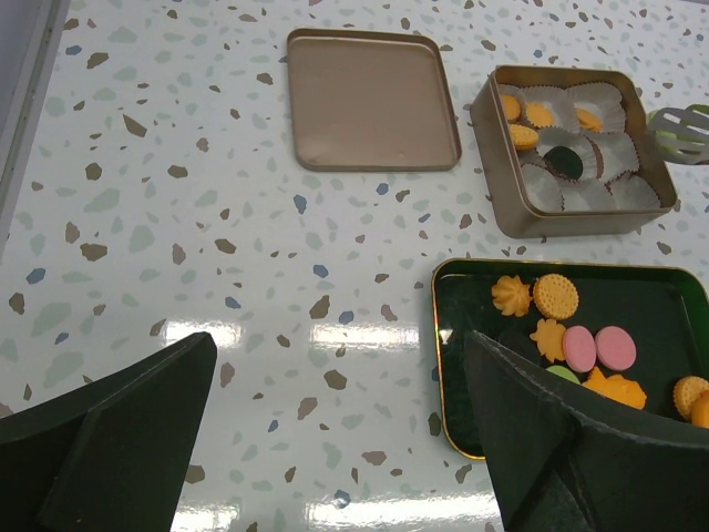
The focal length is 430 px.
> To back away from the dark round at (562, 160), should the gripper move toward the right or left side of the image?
left
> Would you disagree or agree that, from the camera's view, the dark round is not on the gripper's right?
disagree
